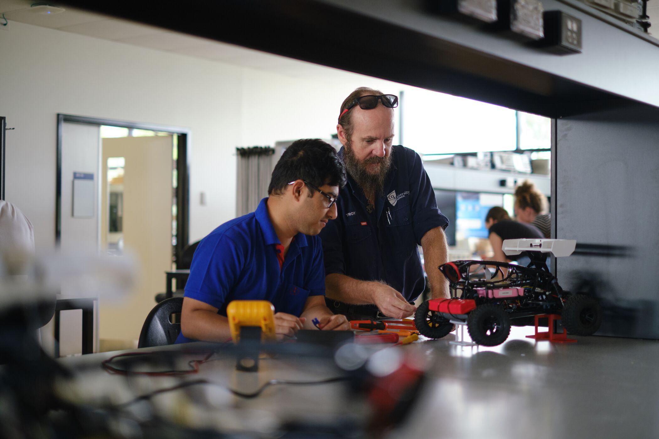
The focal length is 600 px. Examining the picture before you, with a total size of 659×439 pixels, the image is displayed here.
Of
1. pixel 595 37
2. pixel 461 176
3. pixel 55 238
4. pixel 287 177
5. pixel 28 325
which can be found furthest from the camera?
pixel 461 176

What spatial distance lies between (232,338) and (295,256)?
0.56 meters

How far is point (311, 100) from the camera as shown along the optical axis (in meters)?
7.59

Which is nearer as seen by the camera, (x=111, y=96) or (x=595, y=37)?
(x=595, y=37)

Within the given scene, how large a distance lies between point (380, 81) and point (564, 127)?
232 inches

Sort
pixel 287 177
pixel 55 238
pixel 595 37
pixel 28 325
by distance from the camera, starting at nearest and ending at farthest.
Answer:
pixel 28 325 < pixel 595 37 < pixel 287 177 < pixel 55 238

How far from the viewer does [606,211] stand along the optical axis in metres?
1.69

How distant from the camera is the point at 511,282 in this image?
1457 mm

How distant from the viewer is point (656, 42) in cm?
147

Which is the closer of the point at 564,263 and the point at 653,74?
the point at 653,74

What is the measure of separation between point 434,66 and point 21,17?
475cm

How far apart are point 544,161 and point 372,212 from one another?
5.71 m

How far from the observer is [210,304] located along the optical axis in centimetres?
147

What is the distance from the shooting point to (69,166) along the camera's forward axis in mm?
5348

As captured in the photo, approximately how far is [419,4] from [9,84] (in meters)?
5.00

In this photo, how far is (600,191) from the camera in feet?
5.58

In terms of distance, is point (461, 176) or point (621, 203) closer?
point (621, 203)

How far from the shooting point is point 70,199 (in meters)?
5.35

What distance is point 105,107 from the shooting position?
5.60 m

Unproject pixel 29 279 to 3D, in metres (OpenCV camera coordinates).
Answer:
(-0.23, 0.05, 0.46)

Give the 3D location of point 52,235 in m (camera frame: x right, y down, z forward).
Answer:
(-2.39, 0.13, 5.22)

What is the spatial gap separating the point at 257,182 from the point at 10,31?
258 centimetres

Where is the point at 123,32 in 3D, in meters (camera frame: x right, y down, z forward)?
(-1.80, -1.64, 5.27)
